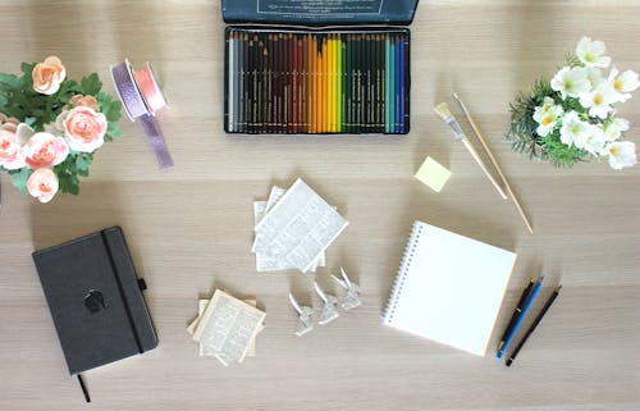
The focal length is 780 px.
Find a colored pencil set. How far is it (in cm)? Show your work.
Location: (318, 81)
Edges: (225, 81), (410, 82)
Span in the image = √((410 − 225)² + (82 − 81)²) = 185 px
True span ≈ 32.1 cm
Depth = focal length × true span / span in the image = 780 × 32.1 / 185 = 135.3 cm
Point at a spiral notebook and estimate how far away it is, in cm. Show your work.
Location: (449, 288)
Edges: (425, 223), (478, 355)
Span in the image = √((478 − 425)² + (355 − 223)²) = 142 px
True span ≈ 25.0 cm
Depth = focal length × true span / span in the image = 780 × 25.0 / 142 = 137.3 cm
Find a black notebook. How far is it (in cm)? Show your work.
Location: (95, 300)
Edges: (76, 240), (115, 360)
Span in the image = √((115 − 76)² + (360 − 240)²) = 126 px
True span ≈ 21.7 cm
Depth = focal length × true span / span in the image = 780 × 21.7 / 126 = 134.3 cm
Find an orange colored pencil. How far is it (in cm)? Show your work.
Location: (310, 83)
Edges: (310, 35), (310, 132)
Span in the image = 132 − 35 = 97 px
True span ≈ 16.9 cm
Depth = focal length × true span / span in the image = 780 × 16.9 / 97 = 135.9 cm
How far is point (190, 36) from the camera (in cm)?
135.9
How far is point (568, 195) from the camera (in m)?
1.386
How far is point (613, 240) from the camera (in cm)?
139.4
